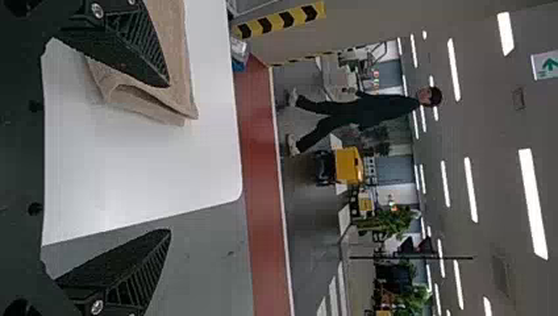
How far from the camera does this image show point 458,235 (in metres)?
6.981

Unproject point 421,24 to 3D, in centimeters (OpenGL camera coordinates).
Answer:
(121.9, 116.6, -249.5)

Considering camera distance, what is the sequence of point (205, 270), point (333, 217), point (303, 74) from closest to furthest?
1. point (205, 270)
2. point (303, 74)
3. point (333, 217)

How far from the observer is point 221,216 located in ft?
6.464

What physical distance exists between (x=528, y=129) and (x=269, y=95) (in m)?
2.977

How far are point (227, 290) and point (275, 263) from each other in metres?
0.923

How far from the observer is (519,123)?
11.212ft

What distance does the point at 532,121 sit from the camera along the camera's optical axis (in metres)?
3.127

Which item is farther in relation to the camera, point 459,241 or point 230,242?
point 459,241

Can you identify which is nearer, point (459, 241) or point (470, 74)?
point (470, 74)

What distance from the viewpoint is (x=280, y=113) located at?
3.470 meters

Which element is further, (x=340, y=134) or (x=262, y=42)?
(x=340, y=134)

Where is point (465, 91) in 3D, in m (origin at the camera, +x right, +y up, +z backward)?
(3.421, 1.229, -5.330)

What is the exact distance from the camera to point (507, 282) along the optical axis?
14.047ft

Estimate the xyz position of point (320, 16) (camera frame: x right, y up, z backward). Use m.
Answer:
(0.290, 1.097, -2.222)

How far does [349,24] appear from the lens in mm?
2392

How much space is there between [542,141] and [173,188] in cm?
386.6

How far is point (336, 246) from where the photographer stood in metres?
5.997

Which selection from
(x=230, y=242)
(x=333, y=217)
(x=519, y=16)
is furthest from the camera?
(x=333, y=217)

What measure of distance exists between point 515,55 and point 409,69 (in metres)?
5.789

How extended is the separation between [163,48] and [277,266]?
2.703 m

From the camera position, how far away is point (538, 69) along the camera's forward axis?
2.461 m

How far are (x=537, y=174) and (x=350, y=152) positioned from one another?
2.354 m
